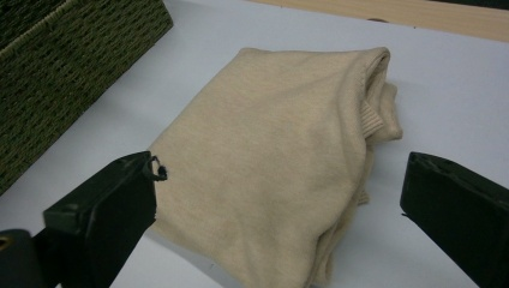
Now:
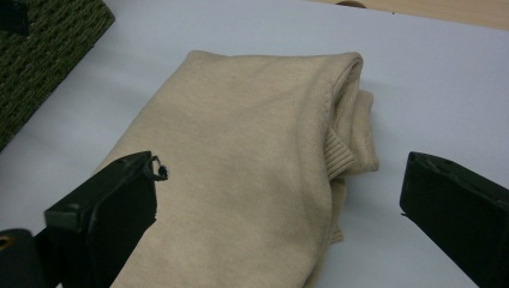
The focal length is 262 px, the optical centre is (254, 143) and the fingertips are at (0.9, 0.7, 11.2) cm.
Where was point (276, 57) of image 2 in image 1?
[317, 52]
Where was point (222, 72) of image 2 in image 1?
[272, 62]
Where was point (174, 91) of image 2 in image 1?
[231, 75]
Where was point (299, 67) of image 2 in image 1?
[337, 59]
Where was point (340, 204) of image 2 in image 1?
[368, 168]
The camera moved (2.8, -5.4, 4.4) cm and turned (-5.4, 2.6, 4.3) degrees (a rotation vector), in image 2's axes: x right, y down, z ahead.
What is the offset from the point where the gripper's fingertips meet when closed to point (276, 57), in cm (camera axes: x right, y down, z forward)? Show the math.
Match in image 1: (317, 52)
Lens distortion: small
Without the rotation = (317, 52) rotated by (5.4, -2.6, -4.3) degrees = (299, 20)
Parallax in y = 20 − 57 = -37 px
Pixels from centre = 20 − 143 = -123 px
Depth = (focal length × move down − pixels from centre × move ahead) ÷ parallax = (262 × (-5.4) − (-123) × 4.4) ÷ (-37) = (-1414.8 − (-541.2)) ÷ (-37) = -873.6 ÷ (-37) = 23.6 cm
Right of the camera = (x − centre x) × depth ÷ focal length = (276 − 254) × 23.6 ÷ 262 = 2.0 cm
Down from the camera = (y − centre y) × depth ÷ focal length = (57 − 143) × 23.6 ÷ 262 = -7.7 cm
From the fingertips = (right, down, depth) − fingertips = (2.0, -7.7, 23.6) − (0.9, 0.7, 11.2) = (1.1, -8.4, 12.4) cm
Between the fingers? no
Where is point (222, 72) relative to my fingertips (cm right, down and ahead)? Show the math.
Match in image 1: (272, 62)
Lens distortion: small
Without the rotation = (272, 62) rotated by (5.4, -2.6, -4.3) degrees = (253, 33)
Parallax in y = 33 − 72 = -39 px
Pixels from centre = 33 − 143 = -110 px
Depth = (focal length × move down − pixels from centre × move ahead) ÷ parallax = (262 × (-5.4) − (-110) × 4.4) ÷ (-39) = (-1414.8 − (-484)) ÷ (-39) = -930.8 ÷ (-39) = 23.9 cm
Right of the camera = (x − centre x) × depth ÷ focal length = (222 − 254) × 23.9 ÷ 262 = -2.9 cm
Down from the camera = (y − centre y) × depth ÷ focal length = (72 − 143) × 23.9 ÷ 262 = -6.5 cm
From the fingertips = (right, down, depth) − fingertips = (-2.9, -6.5, 23.9) − (0.9, 0.7, 11.2) = (-3.8, -7.2, 12.7) cm
Between the fingers? no
